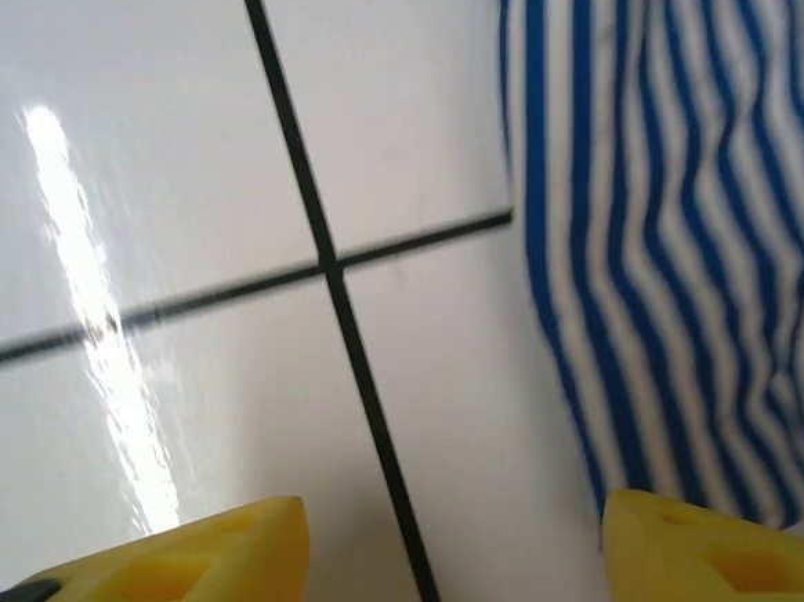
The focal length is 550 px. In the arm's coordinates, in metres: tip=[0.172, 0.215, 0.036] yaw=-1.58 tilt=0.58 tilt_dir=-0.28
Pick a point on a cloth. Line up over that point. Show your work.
Cloth: pixel (695, 124)
Where the gripper would land: (432, 489)
Error right in the picture ≈ 0.063 m
Error up in the picture ≈ 0.083 m
Picture right, in the arm's axes = (cos(yaw), sin(yaw)) = (cos(-1.58), sin(-1.58)) = (-0.009, -1.000)
Picture up, in the arm's axes = (-sin(yaw), cos(yaw)) = (1.000, -0.009)
Move = error right × picture right + error up × picture up = 0.063 × (-0.009, -1.000) + 0.083 × (1.000, -0.009) = (0.082, -0.064) m
Target = tip + move = (0.172, 0.215) + (0.082, -0.064) = (0.254, 0.151) m
Length of the move = √(0.082² + (-0.064)²) = 0.104 m
Lined up already (within 0.02 m)? 0.104 ≥ 0.02, so no
